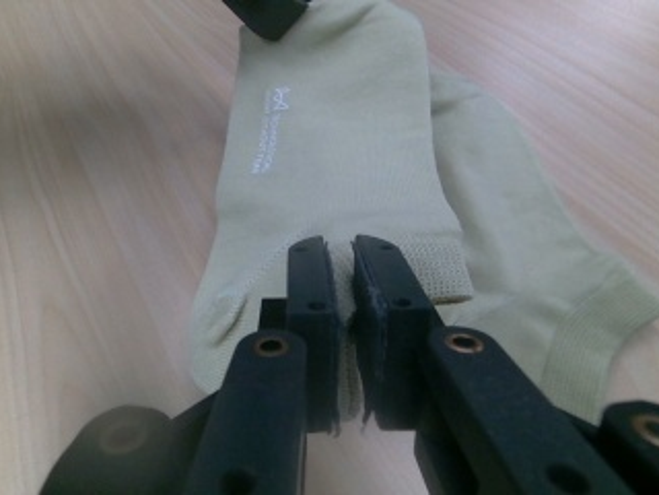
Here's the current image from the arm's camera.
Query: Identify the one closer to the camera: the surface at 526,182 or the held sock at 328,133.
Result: The held sock at 328,133.
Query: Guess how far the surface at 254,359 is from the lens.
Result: Roughly 0.066 m.
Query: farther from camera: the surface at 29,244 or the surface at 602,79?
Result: The surface at 602,79.
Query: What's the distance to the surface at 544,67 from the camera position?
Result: Roughly 0.261 m.
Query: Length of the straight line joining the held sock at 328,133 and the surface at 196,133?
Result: Roughly 0.106 m.
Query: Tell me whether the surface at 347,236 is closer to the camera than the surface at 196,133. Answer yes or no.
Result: Yes.
